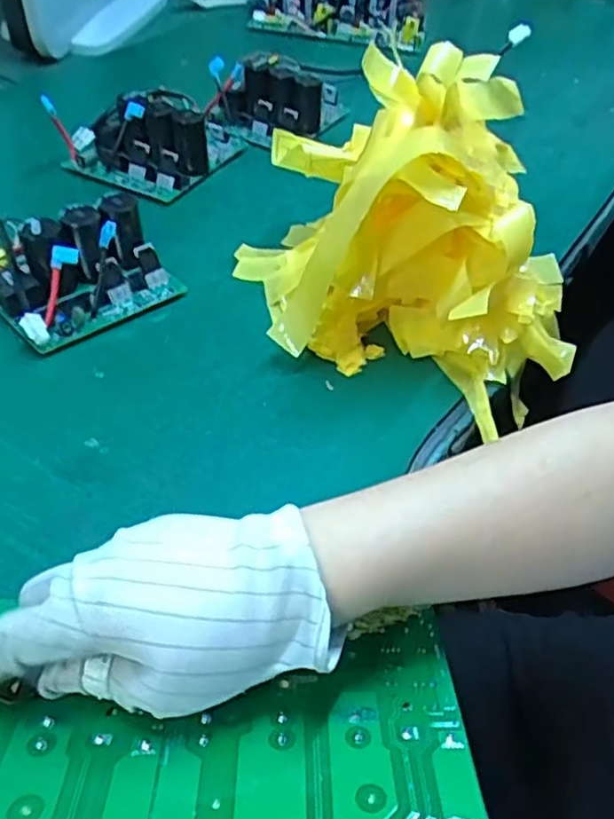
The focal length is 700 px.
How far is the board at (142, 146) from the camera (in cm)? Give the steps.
Endpoints: (40, 97), (232, 161)
Real span: about 19.5 cm
Span in the image = sqrt((232 - 40)^2 + (161 - 97)^2) = 202 px
Distance = focal length * real span / span in the image = 700 * 19.5 / 202 = 67.6 cm
